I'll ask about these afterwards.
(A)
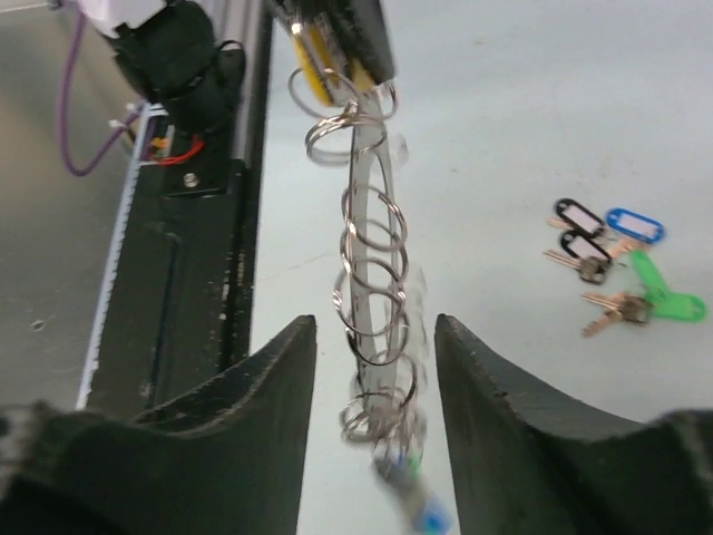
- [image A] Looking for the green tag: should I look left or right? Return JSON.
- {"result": "right"}
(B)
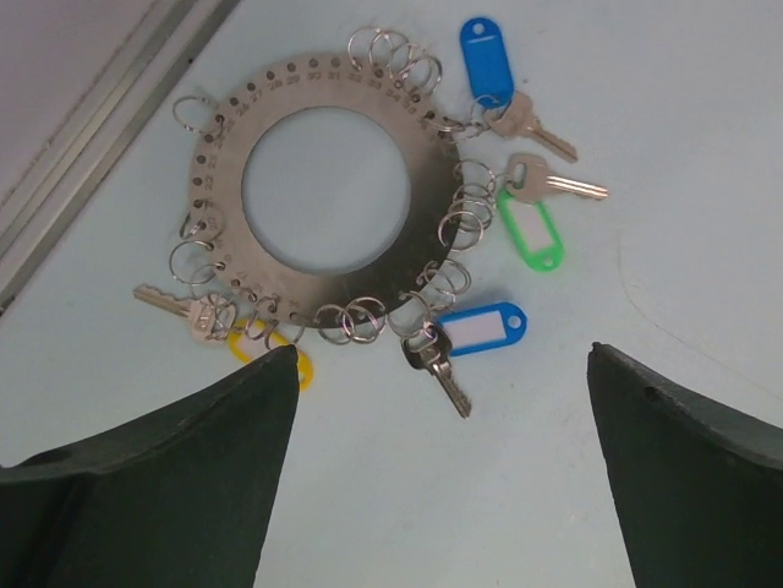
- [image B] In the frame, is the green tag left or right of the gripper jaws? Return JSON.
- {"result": "right"}
